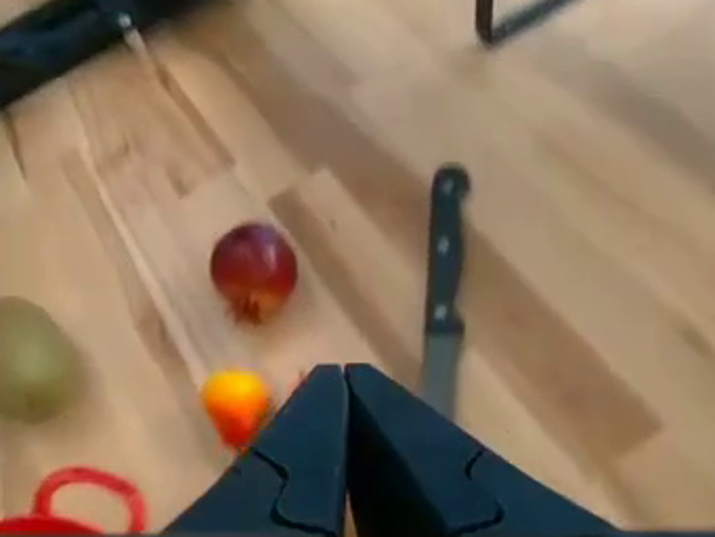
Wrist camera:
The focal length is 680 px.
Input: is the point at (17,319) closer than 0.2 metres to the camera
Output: no
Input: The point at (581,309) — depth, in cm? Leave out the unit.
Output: 35.2
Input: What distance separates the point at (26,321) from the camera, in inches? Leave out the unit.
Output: 13.7
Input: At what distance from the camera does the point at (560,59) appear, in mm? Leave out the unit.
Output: 442
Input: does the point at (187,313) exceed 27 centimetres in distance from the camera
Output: yes
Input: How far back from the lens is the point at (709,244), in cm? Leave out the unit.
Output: 36.1
